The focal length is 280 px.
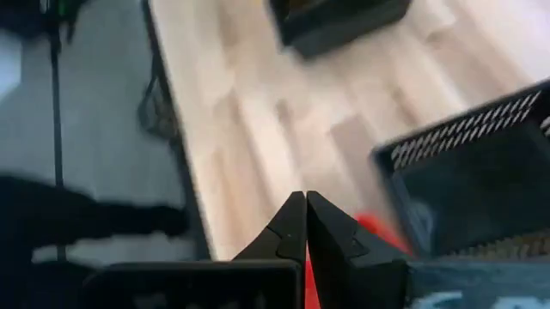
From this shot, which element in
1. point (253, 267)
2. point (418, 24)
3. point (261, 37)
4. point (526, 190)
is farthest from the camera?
point (261, 37)

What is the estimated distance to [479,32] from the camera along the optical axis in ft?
0.939

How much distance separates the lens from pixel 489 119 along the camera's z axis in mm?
231

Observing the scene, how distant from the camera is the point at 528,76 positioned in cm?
26.0

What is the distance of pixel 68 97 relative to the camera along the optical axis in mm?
2048

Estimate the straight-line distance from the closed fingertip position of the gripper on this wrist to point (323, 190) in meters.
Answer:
0.200

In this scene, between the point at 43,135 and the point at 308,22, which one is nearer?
the point at 308,22

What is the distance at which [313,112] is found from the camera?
33.4cm

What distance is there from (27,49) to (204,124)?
3.205m

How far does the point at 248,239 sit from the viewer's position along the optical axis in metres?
0.324

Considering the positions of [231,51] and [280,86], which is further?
[231,51]

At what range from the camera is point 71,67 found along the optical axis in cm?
214.8

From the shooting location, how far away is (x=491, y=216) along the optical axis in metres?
0.242

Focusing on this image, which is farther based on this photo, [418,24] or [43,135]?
[43,135]

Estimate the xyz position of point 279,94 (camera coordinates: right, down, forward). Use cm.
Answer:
(0.0, -7.8, 35.8)

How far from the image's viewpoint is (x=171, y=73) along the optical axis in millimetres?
450

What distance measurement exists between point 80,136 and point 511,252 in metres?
2.247

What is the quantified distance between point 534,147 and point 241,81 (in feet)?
1.073

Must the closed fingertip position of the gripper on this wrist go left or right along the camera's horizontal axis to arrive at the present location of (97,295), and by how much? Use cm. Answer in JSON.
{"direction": "left", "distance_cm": 3.4}

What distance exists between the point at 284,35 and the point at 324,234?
28.2cm

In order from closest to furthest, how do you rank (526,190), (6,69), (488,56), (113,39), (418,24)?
(526,190) < (488,56) < (418,24) < (113,39) < (6,69)

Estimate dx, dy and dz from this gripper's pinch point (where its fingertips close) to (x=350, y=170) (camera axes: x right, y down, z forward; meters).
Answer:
(0.065, -0.002, 0.190)

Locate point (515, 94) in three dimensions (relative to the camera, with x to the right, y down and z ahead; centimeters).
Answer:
(17.5, -4.5, 20.5)

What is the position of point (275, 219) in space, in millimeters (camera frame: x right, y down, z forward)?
(-1, 18, 79)

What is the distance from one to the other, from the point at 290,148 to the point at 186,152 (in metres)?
0.158

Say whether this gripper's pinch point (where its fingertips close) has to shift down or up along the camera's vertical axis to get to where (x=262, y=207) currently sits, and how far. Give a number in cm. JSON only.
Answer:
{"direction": "down", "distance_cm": 4.3}

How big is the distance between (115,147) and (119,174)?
190 mm
